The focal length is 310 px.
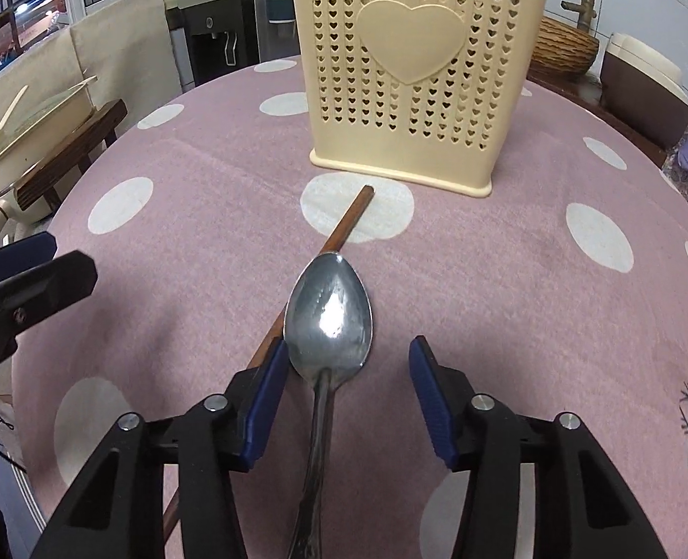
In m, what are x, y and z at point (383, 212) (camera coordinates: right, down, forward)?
(0.023, -0.040, 0.180)

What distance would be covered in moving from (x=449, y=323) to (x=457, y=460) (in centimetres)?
8.3

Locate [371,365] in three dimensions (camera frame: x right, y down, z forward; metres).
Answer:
(0.011, 0.036, 0.126)

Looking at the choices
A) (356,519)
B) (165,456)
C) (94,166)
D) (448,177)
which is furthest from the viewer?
(94,166)

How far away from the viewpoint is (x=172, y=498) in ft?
0.29

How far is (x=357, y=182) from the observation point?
0.649ft

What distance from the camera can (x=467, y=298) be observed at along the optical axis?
143mm

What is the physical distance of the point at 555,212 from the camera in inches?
7.16

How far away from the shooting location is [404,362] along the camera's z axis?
126 mm

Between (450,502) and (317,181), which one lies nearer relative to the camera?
(450,502)

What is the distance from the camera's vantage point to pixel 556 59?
0.41 m

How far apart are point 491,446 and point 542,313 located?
0.11 meters

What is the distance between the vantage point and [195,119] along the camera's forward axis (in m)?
0.28

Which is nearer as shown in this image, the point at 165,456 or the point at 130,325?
the point at 165,456

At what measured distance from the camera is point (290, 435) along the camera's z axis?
0.357ft

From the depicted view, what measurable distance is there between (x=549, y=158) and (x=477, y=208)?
0.14 meters

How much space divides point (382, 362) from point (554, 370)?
85mm

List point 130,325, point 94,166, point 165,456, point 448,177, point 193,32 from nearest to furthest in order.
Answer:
1. point 165,456
2. point 130,325
3. point 448,177
4. point 94,166
5. point 193,32

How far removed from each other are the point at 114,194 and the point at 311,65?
0.656ft

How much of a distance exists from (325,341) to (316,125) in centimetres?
14.5

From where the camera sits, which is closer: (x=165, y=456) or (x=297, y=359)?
(x=165, y=456)

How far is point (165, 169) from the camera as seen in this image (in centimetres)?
22.3

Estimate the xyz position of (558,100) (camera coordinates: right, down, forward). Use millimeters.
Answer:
(356, -291, 352)
